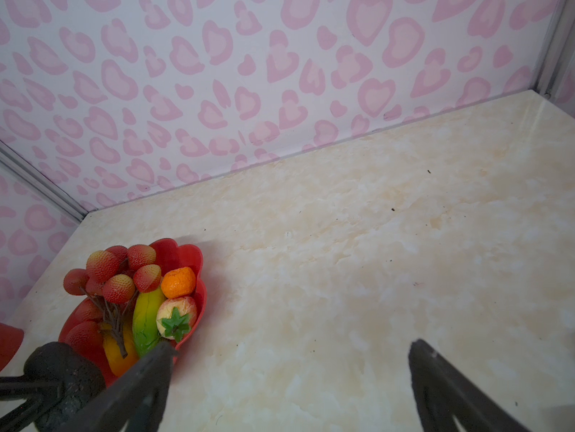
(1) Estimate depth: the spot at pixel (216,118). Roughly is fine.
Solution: 55 cm
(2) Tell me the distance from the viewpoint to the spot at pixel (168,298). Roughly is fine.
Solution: 37 cm
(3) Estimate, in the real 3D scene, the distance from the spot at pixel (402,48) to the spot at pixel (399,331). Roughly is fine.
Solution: 45 cm
